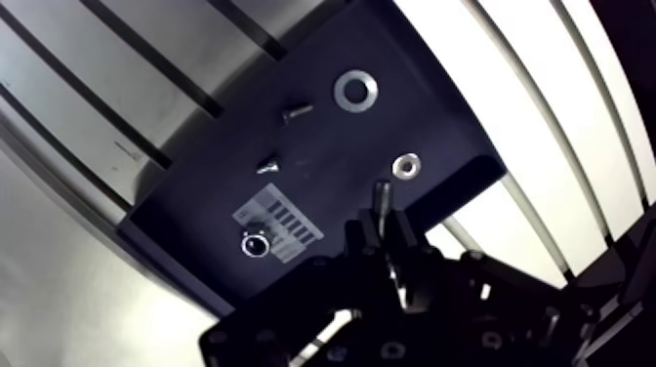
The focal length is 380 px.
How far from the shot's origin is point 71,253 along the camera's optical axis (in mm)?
252

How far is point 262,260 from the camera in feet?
0.821

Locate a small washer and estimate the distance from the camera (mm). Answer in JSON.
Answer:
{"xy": [405, 166], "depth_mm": 219}

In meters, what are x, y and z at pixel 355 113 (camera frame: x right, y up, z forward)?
(0.023, 0.041, 0.205)

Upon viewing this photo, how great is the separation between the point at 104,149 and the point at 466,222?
251mm

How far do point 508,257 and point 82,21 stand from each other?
0.341 m

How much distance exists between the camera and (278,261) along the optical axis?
0.821ft

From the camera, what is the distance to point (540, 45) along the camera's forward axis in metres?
0.187

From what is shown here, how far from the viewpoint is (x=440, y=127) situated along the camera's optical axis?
0.209m

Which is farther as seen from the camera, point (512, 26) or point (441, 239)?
point (441, 239)

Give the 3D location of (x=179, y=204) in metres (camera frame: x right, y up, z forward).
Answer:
(-0.087, -0.011, 0.231)

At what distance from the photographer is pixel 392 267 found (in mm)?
152

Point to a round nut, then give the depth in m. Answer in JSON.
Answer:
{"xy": [256, 244], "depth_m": 0.238}

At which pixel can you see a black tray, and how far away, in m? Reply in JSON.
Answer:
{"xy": [205, 210], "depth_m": 0.233}

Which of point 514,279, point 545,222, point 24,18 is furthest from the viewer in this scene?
point 545,222

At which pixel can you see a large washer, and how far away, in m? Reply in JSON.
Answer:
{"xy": [354, 91], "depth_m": 0.199}

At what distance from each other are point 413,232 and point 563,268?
0.733ft

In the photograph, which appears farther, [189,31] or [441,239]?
[441,239]

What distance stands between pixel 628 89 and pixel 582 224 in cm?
11.5

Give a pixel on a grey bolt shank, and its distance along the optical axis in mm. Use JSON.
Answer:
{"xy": [384, 198], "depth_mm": 169}

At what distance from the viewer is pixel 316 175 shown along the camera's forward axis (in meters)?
0.222

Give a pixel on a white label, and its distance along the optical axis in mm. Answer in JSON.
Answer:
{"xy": [276, 226], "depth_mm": 238}

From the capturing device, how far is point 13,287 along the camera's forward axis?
0.277m
